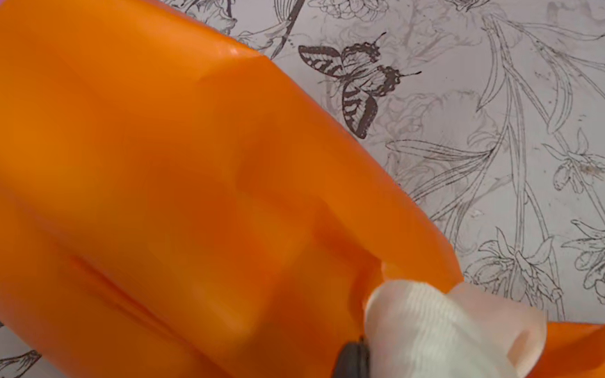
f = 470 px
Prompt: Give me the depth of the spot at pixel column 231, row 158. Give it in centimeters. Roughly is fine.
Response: 18

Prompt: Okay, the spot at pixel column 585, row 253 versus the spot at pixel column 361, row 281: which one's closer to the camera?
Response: spot at pixel column 361, row 281

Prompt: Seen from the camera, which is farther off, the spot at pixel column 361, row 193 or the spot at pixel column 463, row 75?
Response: spot at pixel column 463, row 75

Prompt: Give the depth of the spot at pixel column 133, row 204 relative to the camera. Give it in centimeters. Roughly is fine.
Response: 16

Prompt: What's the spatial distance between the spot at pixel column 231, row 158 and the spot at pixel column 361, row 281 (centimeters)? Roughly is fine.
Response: 6

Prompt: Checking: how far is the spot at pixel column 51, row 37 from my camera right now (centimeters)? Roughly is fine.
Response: 17

